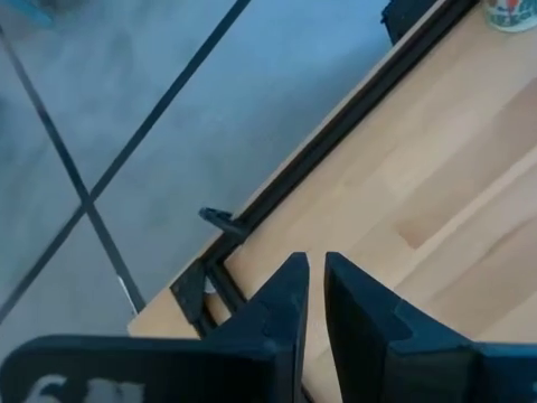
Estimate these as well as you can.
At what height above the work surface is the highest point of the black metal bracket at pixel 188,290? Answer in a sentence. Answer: It reaches 2.4 centimetres.
